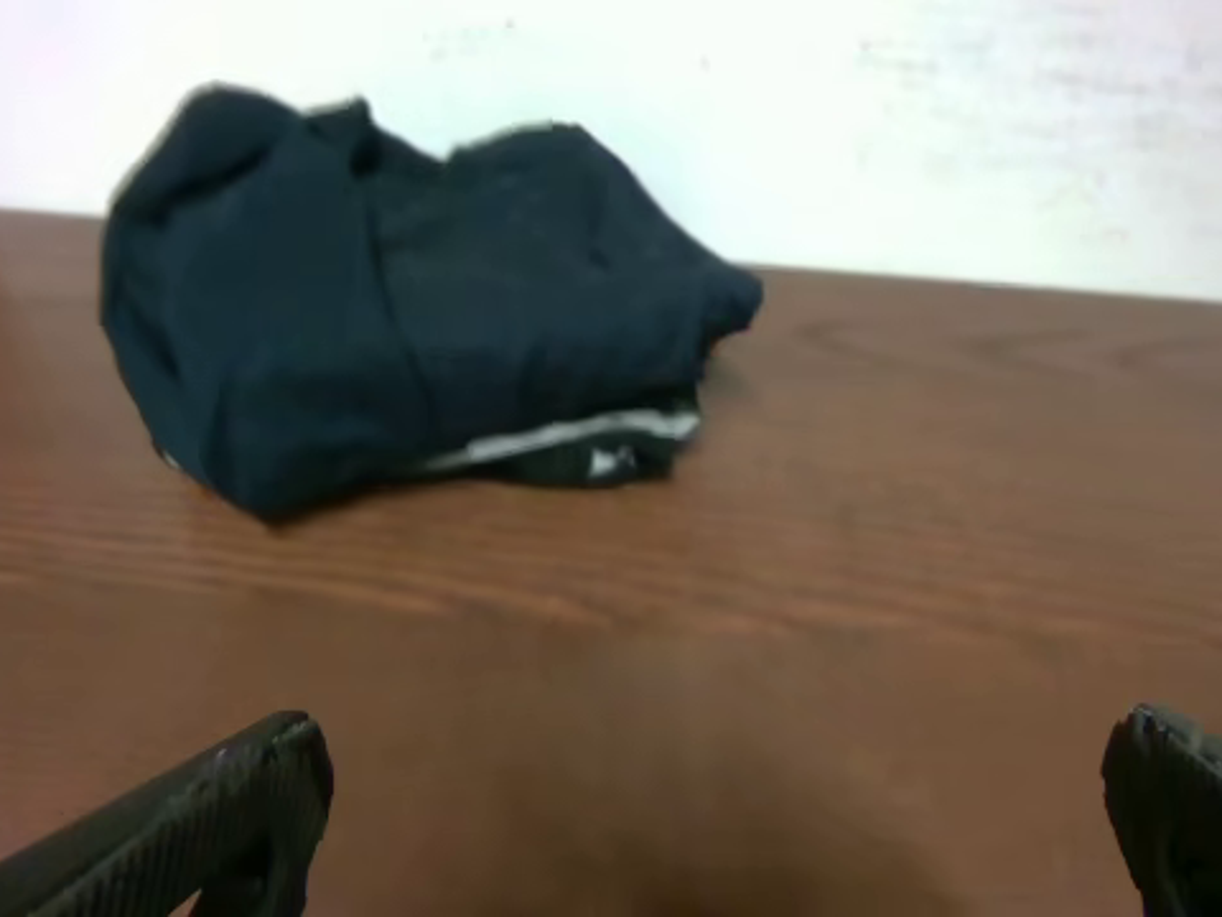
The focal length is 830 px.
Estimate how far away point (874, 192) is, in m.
0.568
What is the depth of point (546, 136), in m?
0.478
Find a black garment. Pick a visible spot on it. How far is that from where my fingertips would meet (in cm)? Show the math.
Where the fingertips would meet: at (715, 752), depth ≈ 9.5 cm
Black garment: at (385, 304), depth ≈ 31.3 cm
Ahead = object depth − fingertip depth = 31.3 − 9.5 = 21.8 cm
Right of the fingertips ≈ -12.7 cm
Down from the fingertips ≈ -9.3 cm
Straight-line distance = √(ahead² + right² + down²) = √(21.8² + (-12.7)² + (-9.3)²) = 26.9 cm
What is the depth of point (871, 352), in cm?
50.8
